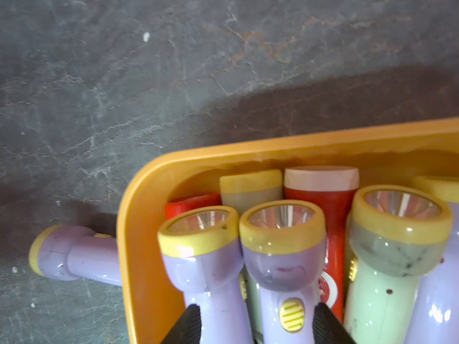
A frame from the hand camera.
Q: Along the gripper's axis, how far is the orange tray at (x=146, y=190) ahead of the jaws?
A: 6.8cm.
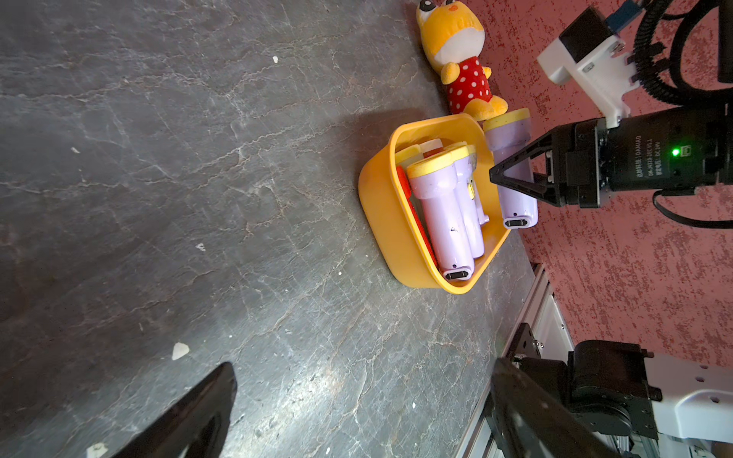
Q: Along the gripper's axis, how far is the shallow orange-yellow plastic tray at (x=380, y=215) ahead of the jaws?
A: 16.5cm.
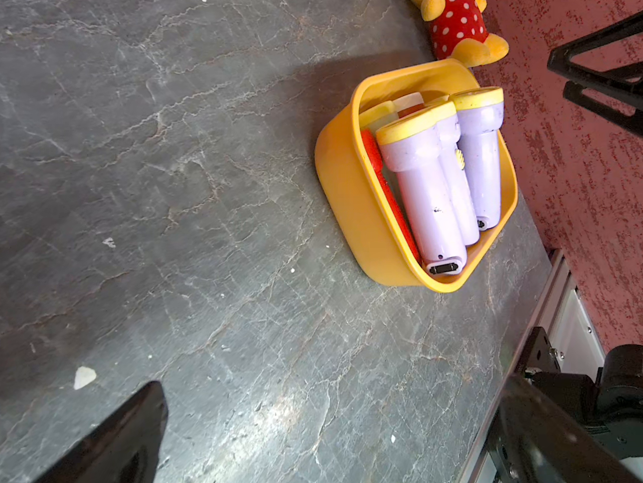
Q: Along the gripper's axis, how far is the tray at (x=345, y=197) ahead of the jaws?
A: 16.6cm.
